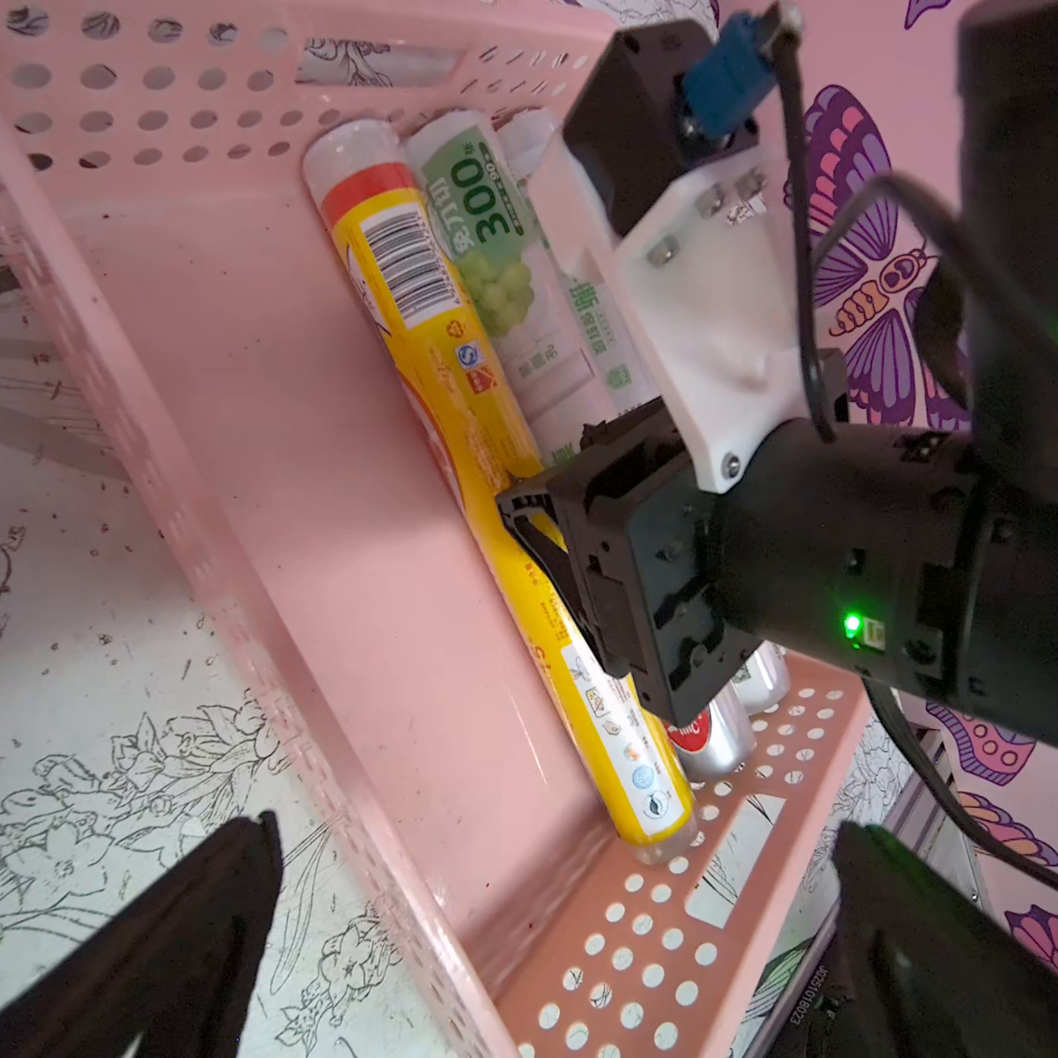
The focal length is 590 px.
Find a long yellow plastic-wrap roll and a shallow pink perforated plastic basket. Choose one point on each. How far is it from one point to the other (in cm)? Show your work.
Long yellow plastic-wrap roll: pixel (360, 182), depth ~ 21.5 cm
Shallow pink perforated plastic basket: pixel (160, 236), depth ~ 19.8 cm
Difference in the image plane ~ 6.7 cm
Depth difference = 21.5 - 19.8 = 1.7 cm
Straight-line distance = sqrt(difference in the image plane**2 + depth difference**2) = sqrt(6.7**2 + 1.7**2) = 6.9 cm
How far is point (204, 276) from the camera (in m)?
0.206
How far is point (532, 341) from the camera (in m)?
0.242
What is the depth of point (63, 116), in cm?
15.3
